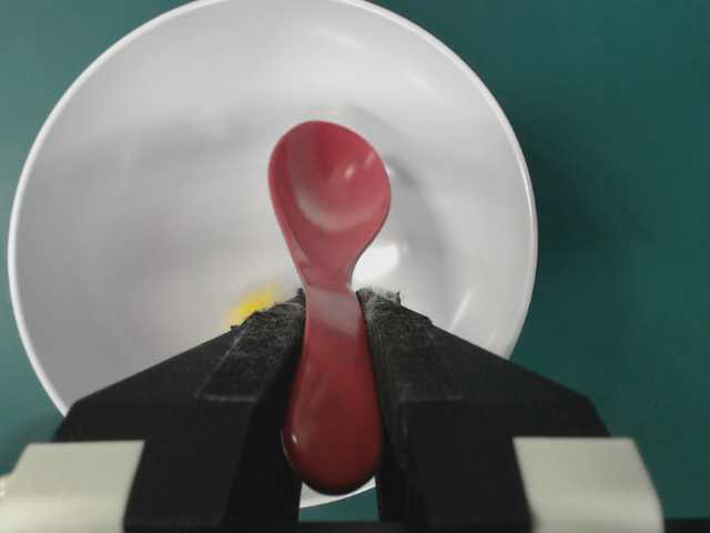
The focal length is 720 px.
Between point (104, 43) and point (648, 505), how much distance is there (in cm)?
28.1

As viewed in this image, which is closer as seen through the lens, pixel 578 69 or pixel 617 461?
pixel 617 461

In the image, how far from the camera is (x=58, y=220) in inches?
8.85

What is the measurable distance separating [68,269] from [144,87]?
6.4 cm

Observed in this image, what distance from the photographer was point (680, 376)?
10.37 inches

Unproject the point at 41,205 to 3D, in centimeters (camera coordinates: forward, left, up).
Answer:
(22.0, 9.4, 2.2)

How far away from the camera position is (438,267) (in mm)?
244

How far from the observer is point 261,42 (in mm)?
237

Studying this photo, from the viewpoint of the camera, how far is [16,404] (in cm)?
26.8

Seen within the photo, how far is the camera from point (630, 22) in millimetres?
288

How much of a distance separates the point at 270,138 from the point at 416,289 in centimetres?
7.7

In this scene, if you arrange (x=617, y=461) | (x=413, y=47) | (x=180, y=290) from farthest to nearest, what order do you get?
(x=180, y=290), (x=413, y=47), (x=617, y=461)

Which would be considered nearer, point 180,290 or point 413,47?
point 413,47

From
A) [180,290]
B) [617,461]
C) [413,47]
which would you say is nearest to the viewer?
[617,461]

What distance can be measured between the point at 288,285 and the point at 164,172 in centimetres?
5.9

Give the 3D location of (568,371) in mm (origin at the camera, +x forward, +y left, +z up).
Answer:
(265, -80, -35)

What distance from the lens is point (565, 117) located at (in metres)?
0.28

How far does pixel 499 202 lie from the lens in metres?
0.22

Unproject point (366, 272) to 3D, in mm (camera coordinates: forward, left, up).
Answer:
(256, -6, 1)

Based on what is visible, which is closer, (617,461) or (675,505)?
(617,461)

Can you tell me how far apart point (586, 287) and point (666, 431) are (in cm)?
5.9

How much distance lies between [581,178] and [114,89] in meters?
0.17

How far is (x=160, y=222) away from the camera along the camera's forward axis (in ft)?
0.84
